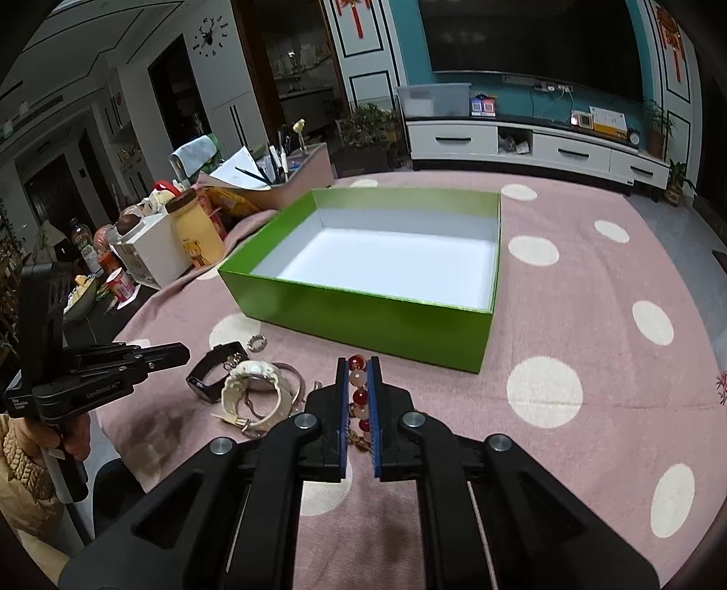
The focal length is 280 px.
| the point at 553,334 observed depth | 22.0cm. |
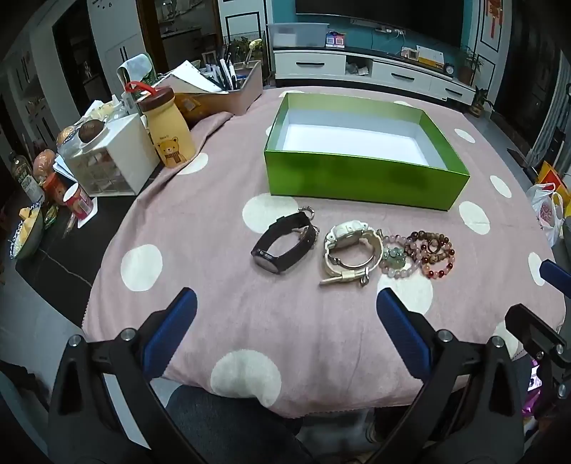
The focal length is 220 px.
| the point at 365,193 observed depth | 27.2cm. |
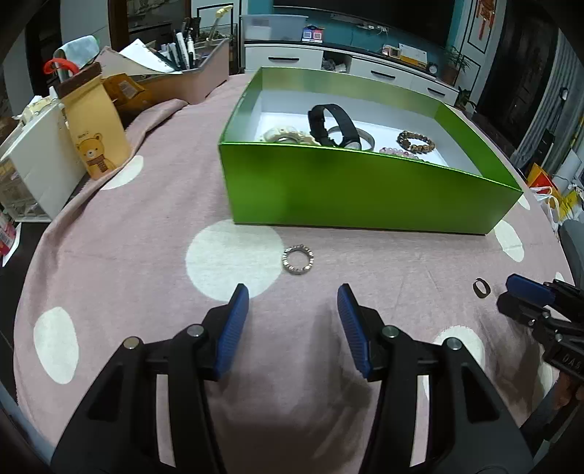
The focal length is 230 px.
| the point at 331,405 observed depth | 10.1cm. |
